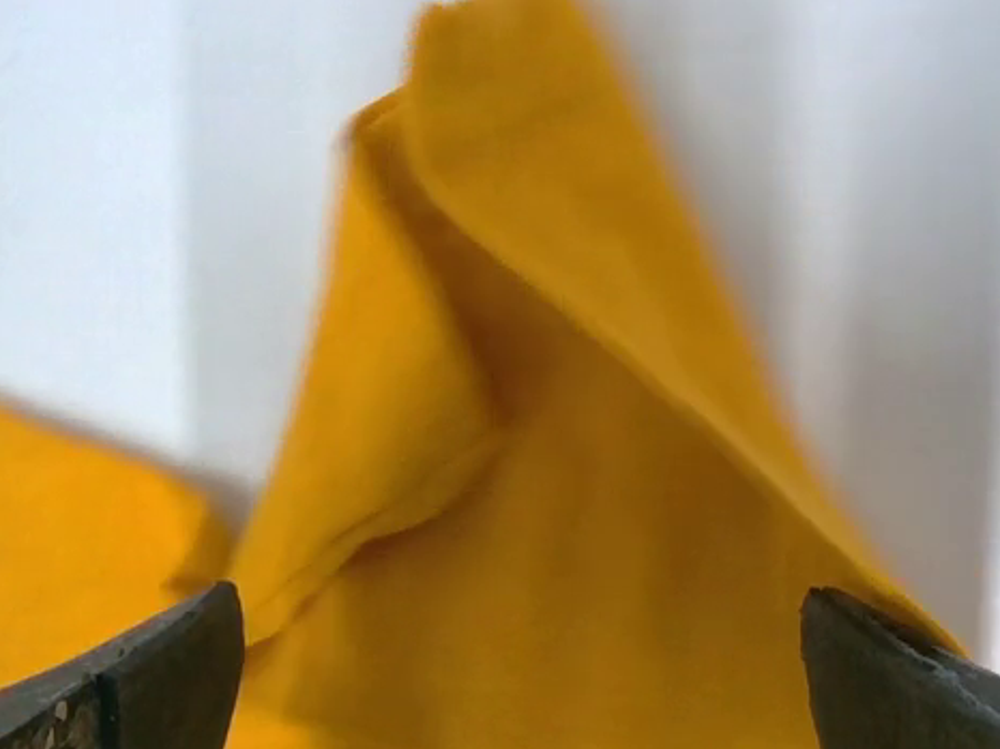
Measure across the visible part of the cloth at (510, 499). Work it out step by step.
Real size ~ 10.8 cm
Endpoints: (276, 466), (867, 551)
Size in the image = sqrt((867 - 276)**2 + (551 - 466)**2) = 597 px
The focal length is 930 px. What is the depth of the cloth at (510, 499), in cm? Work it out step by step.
Distance from the camera = focal length * real size / size in the image = 930 * 10.8 / 597 = 16.8 cm
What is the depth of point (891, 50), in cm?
14.9
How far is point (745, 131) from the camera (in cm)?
15.7
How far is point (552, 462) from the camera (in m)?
0.167
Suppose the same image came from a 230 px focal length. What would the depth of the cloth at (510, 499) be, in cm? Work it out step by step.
Distance from the camera = focal length * real size / size in the image = 230 * 10.8 / 597 = 4.2 cm
